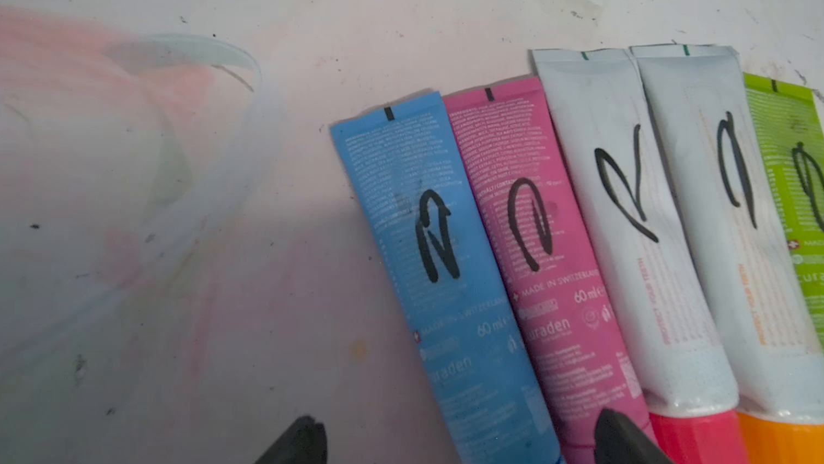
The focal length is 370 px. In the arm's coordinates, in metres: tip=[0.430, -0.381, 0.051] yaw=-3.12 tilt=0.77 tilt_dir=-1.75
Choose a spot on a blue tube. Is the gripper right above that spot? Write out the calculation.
Blue tube: at (440, 269)
Spot straight below the gripper: (452, 406)
Offset right in the picture ≈ -0.004 m
Offset up in the picture ≈ 0.037 m
Picture right, in the arm's axes = (cos(yaw), sin(yaw)) = (cos(-3.12), sin(-3.12)) = (-1.000, -0.022)
Picture up, in the arm's axes = (-sin(yaw), cos(yaw)) = (0.022, -1.000)
Move = offset right × picture right + offset up × picture up = -0.004 × (-1.000, -0.022) + 0.037 × (0.022, -1.000) = (0.005, -0.037) m
Goal = tip + move = (0.430, -0.381) + (0.005, -0.037) = (0.435, -0.418) m
Length of the move = √(0.005² + (-0.037)²) = 0.037 m
Lined up (within 0.02 m)? 0.037 ≥ 0.02, so no
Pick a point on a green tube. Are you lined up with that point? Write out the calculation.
Green tube: at (815, 229)
Spot straight below the gripper: (452, 406)
Offset right in the picture ≈ 0.146 m
Offset up in the picture ≈ 0.054 m
Picture right, in the arm's axes = (cos(yaw), sin(yaw)) = (cos(-3.12), sin(-3.12)) = (-1.000, -0.022)
Picture up, in the arm's axes = (-sin(yaw), cos(yaw)) = (0.022, -1.000)
Move = offset right × picture right + offset up × picture up = 0.146 × (-1.000, -0.022) + 0.054 × (0.022, -1.000) = (-0.145, -0.057) m
Goal = tip + move = (0.430, -0.381) + (-0.145, -0.057) = (0.285, -0.438) m
Length of the move = √((-0.145)² + (-0.057)²) = 0.156 m
Lined up (within 0.02 m)? 0.156 ≥ 0.02, so no
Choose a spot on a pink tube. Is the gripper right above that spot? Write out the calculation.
Pink tube: at (538, 257)
Spot straight below the gripper: (452, 406)
Offset right in the picture ≈ 0.030 m
Offset up in the picture ≈ 0.041 m
Picture right, in the arm's axes = (cos(yaw), sin(yaw)) = (cos(-3.12), sin(-3.12)) = (-1.000, -0.022)
Picture up, in the arm's axes = (-sin(yaw), cos(yaw)) = (0.022, -1.000)
Move = offset right × picture right + offset up × picture up = 0.030 × (-1.000, -0.022) + 0.041 × (0.022, -1.000) = (-0.029, -0.042) m
Goal = tip + move = (0.430, -0.381) + (-0.029, -0.042) = (0.401, -0.423) m
Length of the move = √((-0.029)² + (-0.042)²) = 0.051 m
Lined up (within 0.02 m)? 0.051 ≥ 0.02, so no
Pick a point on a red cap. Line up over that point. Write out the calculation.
Red cap: at (701, 452)
Spot straight below the gripper: (452, 406)
Offset right in the picture ≈ 0.075 m
Offset up in the picture ≈ -0.014 m
Picture right, in the arm's axes = (cos(yaw), sin(yaw)) = (cos(-3.12), sin(-3.12)) = (-1.000, -0.022)
Picture up, in the arm's axes = (-sin(yaw), cos(yaw)) = (0.022, -1.000)
Move = offset right × picture right + offset up × picture up = 0.075 × (-1.000, -0.022) + (-0.014) × (0.022, -1.000) = (-0.075, 0.012) m
Goal = tip + move = (0.430, -0.381) + (-0.075, 0.012) = (0.355, -0.369) m
Length of the move = √((-0.075)² + 0.012²) = 0.076 m
Lined up before the move (within 0.02 m)? 0.076 ≥ 0.02, so no
